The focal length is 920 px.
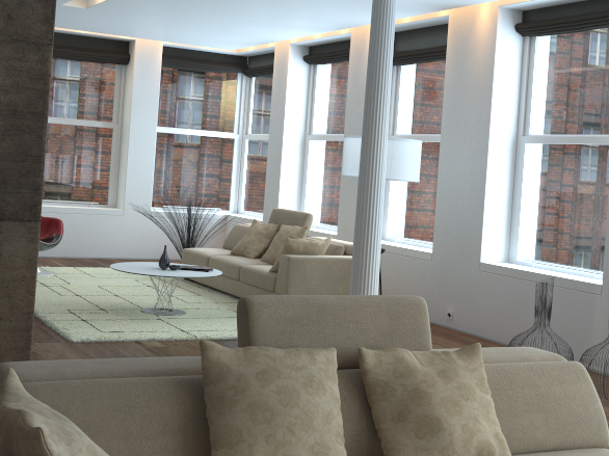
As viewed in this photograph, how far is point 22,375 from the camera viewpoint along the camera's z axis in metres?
2.88

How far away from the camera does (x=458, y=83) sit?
8843 mm

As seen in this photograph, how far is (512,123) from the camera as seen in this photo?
8589 millimetres

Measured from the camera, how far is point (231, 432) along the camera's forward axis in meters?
2.90

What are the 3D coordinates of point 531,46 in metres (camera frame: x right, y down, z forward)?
(2.08, -1.67, 8.53)

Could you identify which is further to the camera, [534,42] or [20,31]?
[534,42]

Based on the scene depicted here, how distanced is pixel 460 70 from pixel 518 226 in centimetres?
157

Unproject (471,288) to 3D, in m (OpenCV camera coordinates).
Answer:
(1.52, 0.54, 8.63)

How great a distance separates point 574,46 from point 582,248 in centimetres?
175

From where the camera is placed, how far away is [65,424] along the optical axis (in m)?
2.43

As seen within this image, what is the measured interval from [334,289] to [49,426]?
21.7 ft

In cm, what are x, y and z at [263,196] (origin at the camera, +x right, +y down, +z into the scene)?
(-58, -44, 1295)

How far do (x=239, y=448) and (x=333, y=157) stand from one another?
341 inches

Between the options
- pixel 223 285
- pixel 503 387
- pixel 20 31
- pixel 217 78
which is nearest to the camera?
pixel 503 387

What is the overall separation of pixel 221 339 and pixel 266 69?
618 cm

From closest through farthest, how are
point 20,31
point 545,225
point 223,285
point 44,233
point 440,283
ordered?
point 20,31
point 545,225
point 440,283
point 223,285
point 44,233

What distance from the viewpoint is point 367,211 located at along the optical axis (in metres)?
5.89

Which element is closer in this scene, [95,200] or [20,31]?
[20,31]

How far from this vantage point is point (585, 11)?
789 centimetres

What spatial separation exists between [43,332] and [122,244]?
5.47 m

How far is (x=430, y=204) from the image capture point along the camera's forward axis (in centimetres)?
971

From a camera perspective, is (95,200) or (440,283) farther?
(95,200)

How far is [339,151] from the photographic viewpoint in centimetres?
1126
